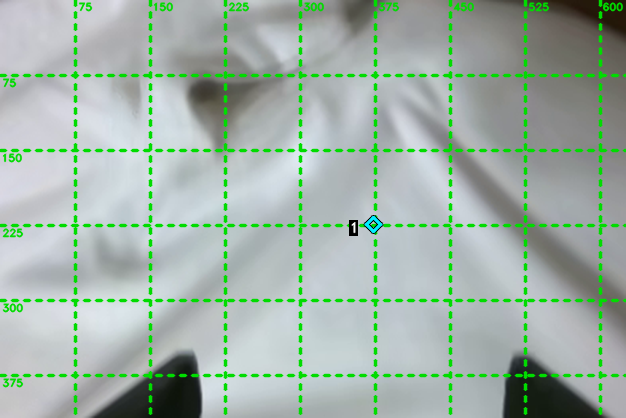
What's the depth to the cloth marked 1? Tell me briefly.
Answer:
Depth: 22.4 centimetres.
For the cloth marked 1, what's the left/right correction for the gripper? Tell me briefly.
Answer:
Something like 0.8 centimetres right.
